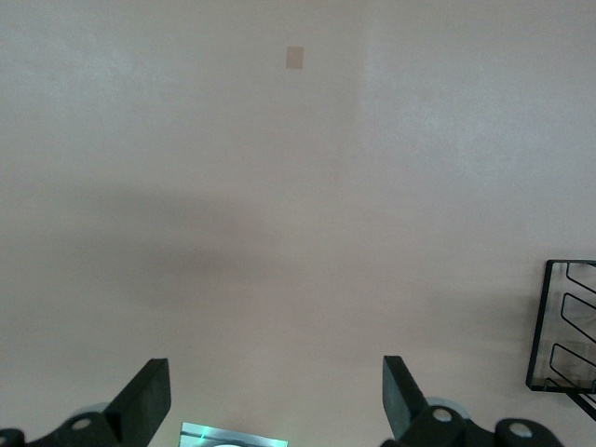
Question: I want to know how far pixel (312, 195) is from the camera. (in millimeters)
Answer: 554

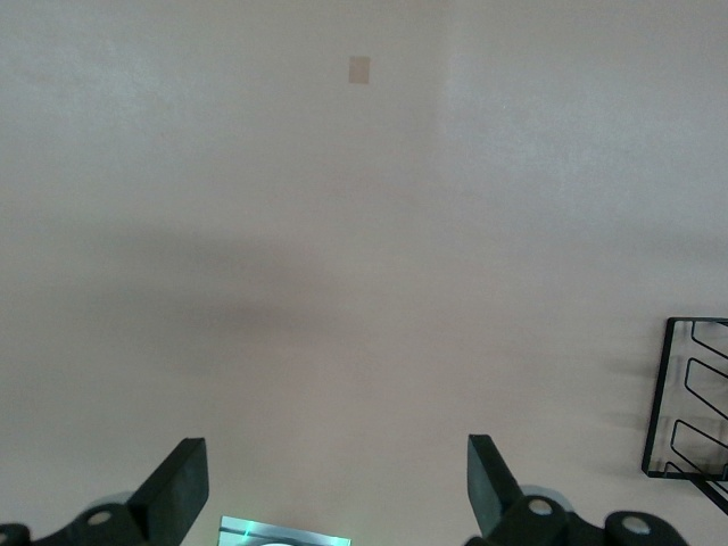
Question: I want to know how far pixel (220, 73) is from the camera. (in millimeters)
Answer: 519

